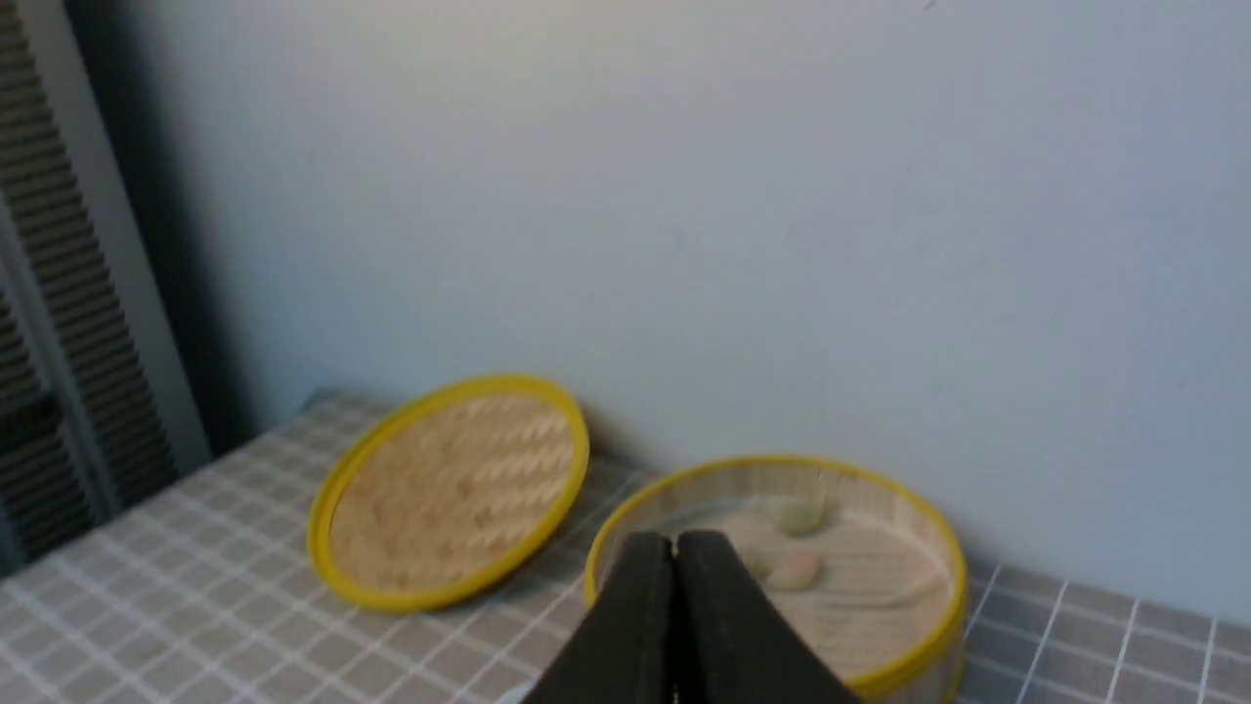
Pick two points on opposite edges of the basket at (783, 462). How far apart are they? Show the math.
True size ≈ 26.5 cm
Edge pixels: (625, 502), (965, 621)
Apparent size = √((965 − 625)² + (621 − 502)²) = 360 px
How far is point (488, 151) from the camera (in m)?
0.811
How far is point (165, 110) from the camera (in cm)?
108.7
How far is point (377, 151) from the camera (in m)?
0.898
